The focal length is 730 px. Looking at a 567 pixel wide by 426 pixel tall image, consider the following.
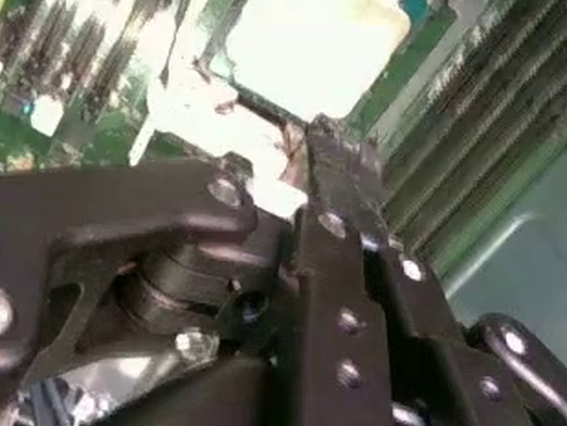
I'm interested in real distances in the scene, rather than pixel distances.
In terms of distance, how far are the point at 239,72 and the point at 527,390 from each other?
0.461 ft

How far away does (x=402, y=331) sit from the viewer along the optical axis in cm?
10.8

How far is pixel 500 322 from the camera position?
4.75 inches

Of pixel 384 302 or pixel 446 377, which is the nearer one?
pixel 446 377

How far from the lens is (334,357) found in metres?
0.084

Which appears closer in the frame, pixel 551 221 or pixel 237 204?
pixel 237 204

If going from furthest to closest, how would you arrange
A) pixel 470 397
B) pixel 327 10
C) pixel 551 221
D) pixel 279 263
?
pixel 551 221, pixel 327 10, pixel 279 263, pixel 470 397

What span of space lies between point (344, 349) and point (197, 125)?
155 millimetres

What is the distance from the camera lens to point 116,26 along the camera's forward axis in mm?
217

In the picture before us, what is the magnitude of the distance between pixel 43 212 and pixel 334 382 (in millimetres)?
41

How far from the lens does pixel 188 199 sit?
108 millimetres

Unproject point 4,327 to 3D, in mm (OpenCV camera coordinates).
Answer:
(-27, 11, 69)

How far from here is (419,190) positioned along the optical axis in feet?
0.810

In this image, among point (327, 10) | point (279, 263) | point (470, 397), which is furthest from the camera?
point (327, 10)

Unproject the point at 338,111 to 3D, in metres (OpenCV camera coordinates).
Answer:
(0.017, -0.031, 0.226)

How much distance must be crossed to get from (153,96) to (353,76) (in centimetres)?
6.2

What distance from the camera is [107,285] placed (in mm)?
103

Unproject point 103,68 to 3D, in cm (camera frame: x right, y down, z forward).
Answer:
(-5.5, -4.4, 22.3)

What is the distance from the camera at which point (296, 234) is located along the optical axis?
11.4 centimetres

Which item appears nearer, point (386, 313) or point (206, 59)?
point (386, 313)

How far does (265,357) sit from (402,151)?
0.160 meters

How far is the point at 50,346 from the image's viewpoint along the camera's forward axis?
96 millimetres

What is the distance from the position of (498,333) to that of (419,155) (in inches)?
5.10
